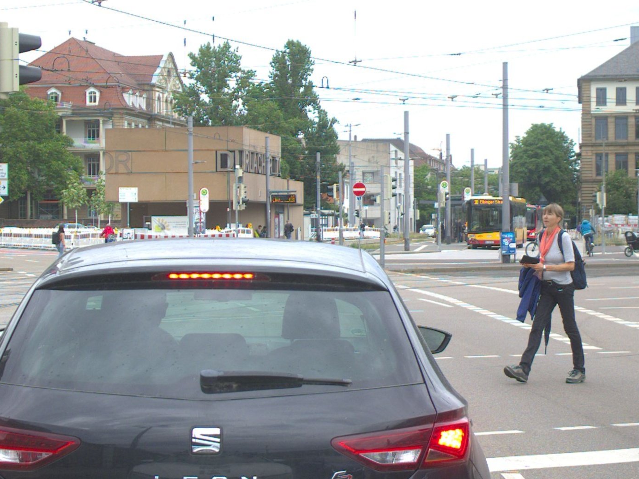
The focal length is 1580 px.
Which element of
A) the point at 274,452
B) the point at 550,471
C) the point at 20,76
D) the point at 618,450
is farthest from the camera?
the point at 20,76

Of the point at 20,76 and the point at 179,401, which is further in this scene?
the point at 20,76

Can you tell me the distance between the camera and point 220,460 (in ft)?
13.2

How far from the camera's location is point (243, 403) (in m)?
4.36

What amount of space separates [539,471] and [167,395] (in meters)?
6.01

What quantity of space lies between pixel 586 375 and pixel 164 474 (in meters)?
12.2

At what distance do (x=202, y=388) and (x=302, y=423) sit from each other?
1.05ft

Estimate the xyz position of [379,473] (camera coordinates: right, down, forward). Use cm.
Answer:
(17, 65, 443)

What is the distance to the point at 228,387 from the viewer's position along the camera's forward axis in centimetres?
434

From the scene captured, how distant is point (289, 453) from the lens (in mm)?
4307

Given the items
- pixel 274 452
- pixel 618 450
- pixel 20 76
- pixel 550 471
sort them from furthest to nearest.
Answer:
pixel 20 76 → pixel 618 450 → pixel 550 471 → pixel 274 452

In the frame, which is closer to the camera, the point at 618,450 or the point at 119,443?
the point at 119,443

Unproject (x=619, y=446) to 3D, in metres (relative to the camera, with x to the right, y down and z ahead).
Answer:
(2.12, 1.46, 11.21)

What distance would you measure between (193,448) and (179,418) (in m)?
0.14

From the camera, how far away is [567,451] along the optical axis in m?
10.9

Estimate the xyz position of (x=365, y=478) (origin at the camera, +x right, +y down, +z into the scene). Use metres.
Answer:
(0.13, 0.66, 4.38)

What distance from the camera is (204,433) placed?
4293 mm

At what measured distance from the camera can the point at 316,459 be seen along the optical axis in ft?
14.2

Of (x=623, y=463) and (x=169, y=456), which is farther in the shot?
(x=623, y=463)

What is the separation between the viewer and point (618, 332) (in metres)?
23.9

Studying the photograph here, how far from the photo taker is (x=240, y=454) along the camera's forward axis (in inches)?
169

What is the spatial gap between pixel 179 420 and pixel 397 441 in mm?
610

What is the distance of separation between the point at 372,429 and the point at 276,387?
29 cm
